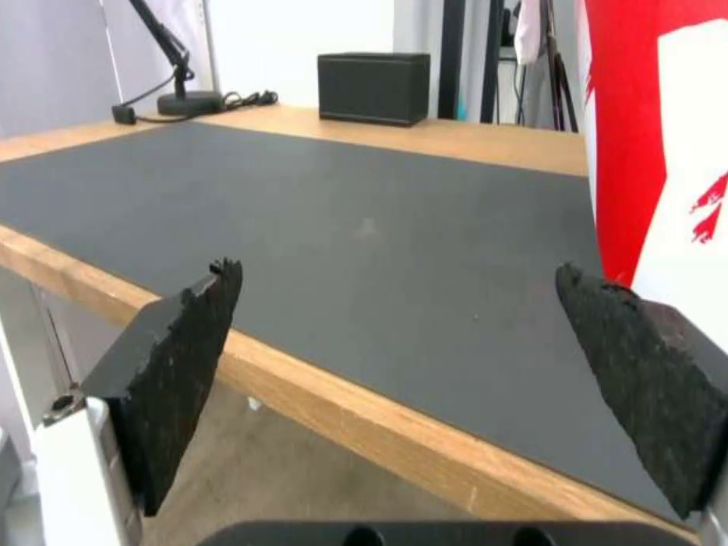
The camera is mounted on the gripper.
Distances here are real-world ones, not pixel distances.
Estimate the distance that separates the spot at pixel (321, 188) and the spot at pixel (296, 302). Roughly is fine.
around 8 inches
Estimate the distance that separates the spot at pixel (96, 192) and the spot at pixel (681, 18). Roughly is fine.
around 23 inches
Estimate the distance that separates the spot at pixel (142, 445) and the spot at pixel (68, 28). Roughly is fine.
around 52 inches
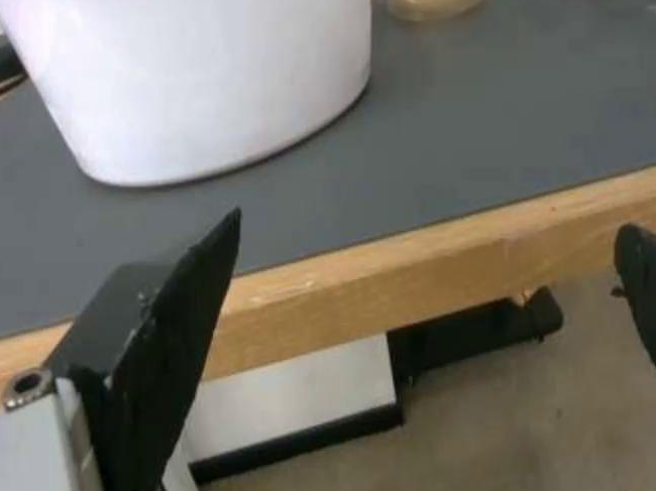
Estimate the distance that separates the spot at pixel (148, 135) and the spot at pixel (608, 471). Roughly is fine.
around 39 inches
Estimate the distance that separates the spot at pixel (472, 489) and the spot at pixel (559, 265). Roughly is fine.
around 35 inches
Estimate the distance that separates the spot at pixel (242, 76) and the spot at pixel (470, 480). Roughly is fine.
around 36 inches
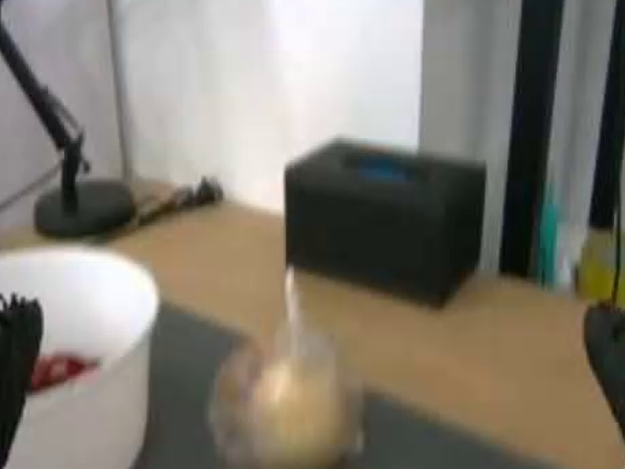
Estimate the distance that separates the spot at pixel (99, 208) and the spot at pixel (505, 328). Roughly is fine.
around 22 inches
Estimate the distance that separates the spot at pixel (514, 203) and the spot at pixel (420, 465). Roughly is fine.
around 18 inches
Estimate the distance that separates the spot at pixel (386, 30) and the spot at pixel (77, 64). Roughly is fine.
around 22 inches
